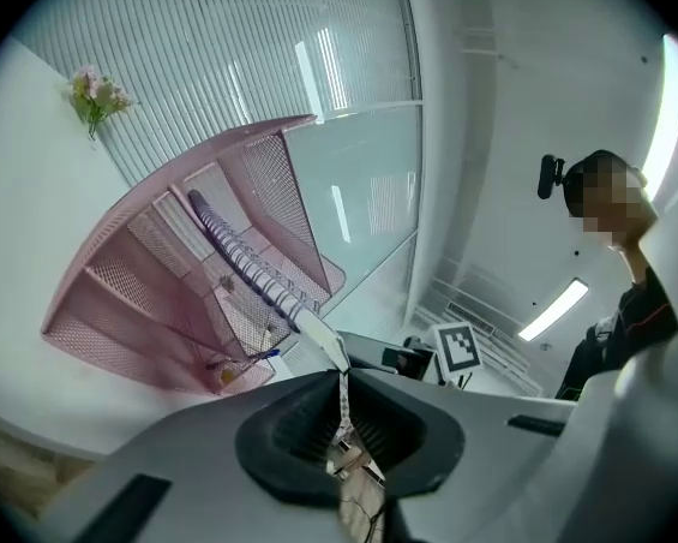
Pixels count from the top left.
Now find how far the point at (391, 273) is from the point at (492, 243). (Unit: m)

A straight line from the point at (492, 243) to the point at (391, 273) would be 1.60 metres long.

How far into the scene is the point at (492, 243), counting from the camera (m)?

The distance from the camera to the point at (492, 243) is 1.97 metres.

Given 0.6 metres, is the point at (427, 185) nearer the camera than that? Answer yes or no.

No

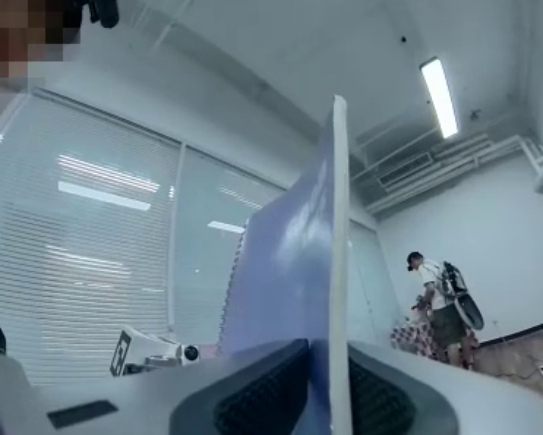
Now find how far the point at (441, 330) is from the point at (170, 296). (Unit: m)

A straight line from the point at (170, 296) to the point at (441, 330) would be 2.55 metres long.

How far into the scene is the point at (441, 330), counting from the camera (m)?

The distance from the camera to the point at (441, 330) is 1.75 metres.

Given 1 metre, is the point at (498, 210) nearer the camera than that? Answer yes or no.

No

